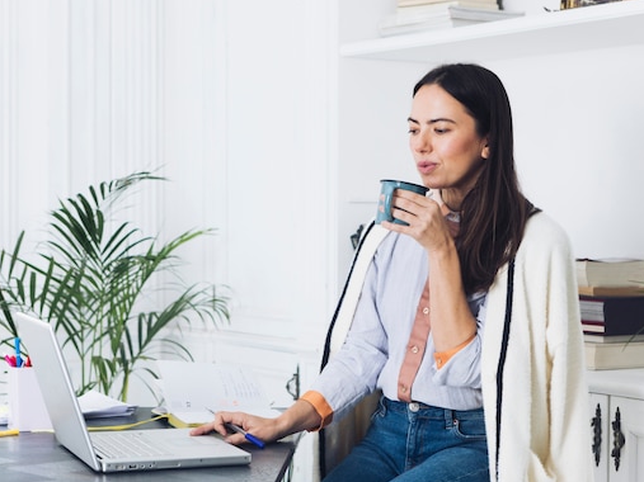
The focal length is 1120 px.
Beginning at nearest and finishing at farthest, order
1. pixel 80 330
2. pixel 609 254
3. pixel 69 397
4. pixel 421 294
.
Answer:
pixel 69 397, pixel 421 294, pixel 609 254, pixel 80 330

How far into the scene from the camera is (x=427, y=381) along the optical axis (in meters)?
2.28

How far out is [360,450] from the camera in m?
2.35

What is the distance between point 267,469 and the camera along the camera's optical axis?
1931mm

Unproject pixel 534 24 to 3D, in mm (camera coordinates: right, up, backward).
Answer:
(528, 539, -2808)

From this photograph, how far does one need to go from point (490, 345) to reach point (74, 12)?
2.38 m

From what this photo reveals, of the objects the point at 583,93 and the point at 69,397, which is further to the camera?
the point at 583,93

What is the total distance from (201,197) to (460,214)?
1897 mm

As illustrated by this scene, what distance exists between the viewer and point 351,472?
228 centimetres

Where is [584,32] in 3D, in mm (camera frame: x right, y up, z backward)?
(667, 530, -2863)

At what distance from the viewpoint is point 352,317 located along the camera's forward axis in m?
2.52

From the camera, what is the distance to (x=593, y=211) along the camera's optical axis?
3.11 metres

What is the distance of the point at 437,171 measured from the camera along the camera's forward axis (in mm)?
2396

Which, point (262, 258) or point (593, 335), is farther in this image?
point (262, 258)

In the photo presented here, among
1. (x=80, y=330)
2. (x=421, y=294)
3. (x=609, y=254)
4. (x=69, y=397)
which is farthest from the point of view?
(x=80, y=330)

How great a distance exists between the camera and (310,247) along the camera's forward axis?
3361 mm

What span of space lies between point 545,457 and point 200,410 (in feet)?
2.35

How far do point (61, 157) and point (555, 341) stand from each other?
2.29m

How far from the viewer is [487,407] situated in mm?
2183

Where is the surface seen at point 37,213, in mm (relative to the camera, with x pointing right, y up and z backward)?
(-1001, 96, -3937)

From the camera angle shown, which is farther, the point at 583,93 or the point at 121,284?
the point at 121,284

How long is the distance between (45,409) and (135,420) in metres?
0.21

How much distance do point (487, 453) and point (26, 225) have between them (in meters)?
2.22
